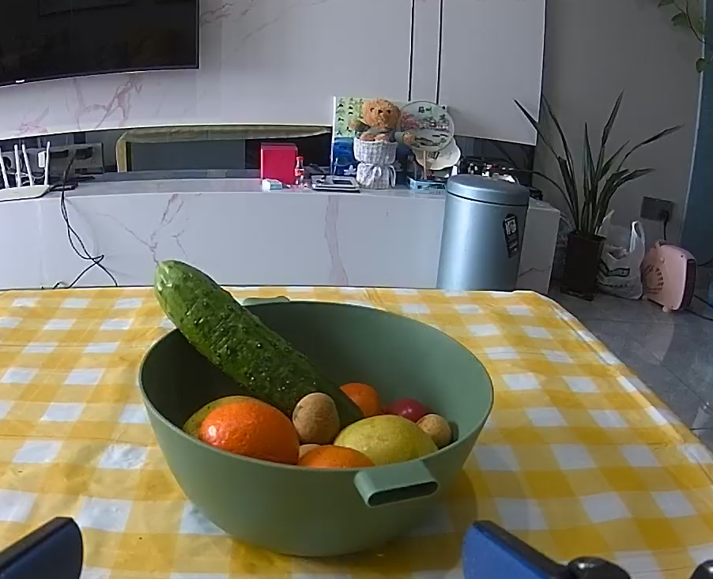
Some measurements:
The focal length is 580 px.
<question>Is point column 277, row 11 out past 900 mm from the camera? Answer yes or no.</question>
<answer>Yes</answer>
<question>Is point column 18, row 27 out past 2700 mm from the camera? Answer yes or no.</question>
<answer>No</answer>
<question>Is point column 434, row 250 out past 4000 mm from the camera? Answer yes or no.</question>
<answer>No</answer>
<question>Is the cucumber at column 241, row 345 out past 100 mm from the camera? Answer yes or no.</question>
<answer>Yes</answer>
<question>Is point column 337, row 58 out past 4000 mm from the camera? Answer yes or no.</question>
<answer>No</answer>
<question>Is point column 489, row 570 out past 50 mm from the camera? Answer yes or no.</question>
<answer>Yes</answer>
